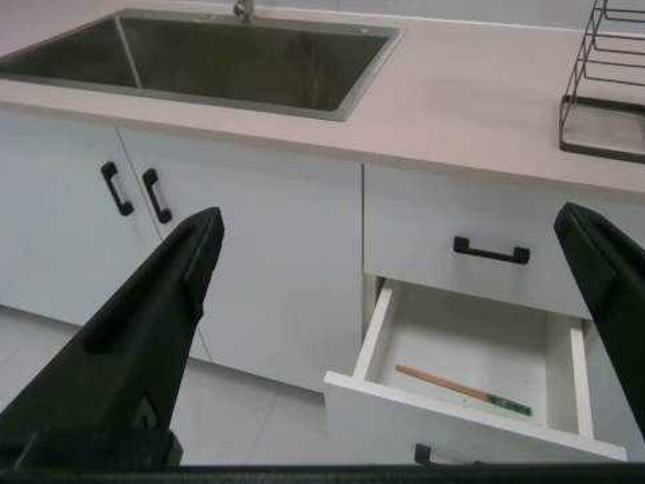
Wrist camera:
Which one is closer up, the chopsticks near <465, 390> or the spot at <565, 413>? The spot at <565, 413>
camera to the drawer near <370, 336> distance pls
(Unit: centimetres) Roughly 67.0 centimetres
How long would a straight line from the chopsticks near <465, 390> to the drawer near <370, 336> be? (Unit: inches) Roughly 8.2 inches
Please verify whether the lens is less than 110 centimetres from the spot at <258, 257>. Yes
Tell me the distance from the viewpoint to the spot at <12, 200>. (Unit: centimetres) Roughly 90.2 centimetres
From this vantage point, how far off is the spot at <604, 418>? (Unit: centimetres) Roughly 75.0 centimetres
